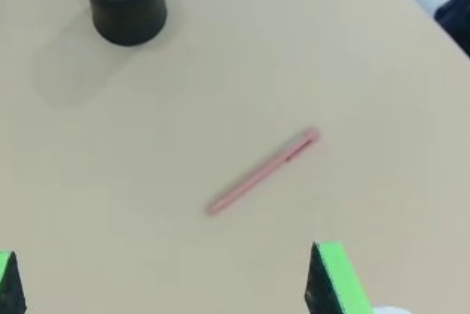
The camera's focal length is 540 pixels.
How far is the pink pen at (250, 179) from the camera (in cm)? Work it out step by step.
Actual size ≈ 14.1 cm
Edges: (206, 212), (318, 130)
Size in pixels = sqrt((318 - 206)^2 + (212 - 130)^2) = 139 px
Distance from the camera = focal length * actual size / size in pixels = 540 * 14.1 / 139 = 54.8 cm
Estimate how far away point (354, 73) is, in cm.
55.9
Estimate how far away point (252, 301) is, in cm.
48.7
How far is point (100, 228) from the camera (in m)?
0.516
